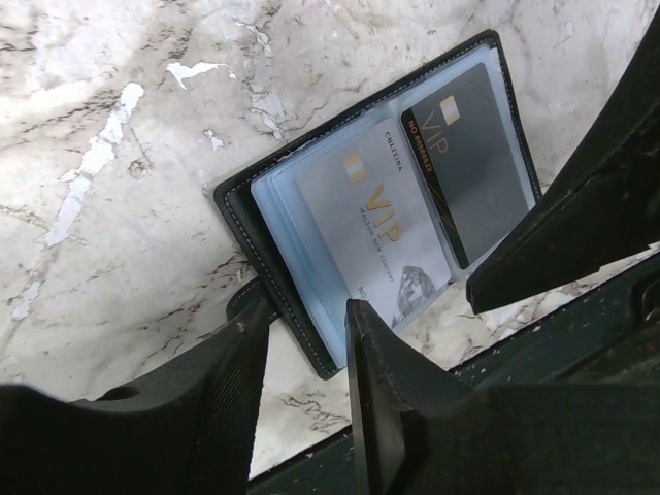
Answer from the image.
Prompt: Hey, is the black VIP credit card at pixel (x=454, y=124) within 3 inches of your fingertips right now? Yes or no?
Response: no

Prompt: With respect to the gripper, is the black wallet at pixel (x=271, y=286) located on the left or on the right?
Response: left

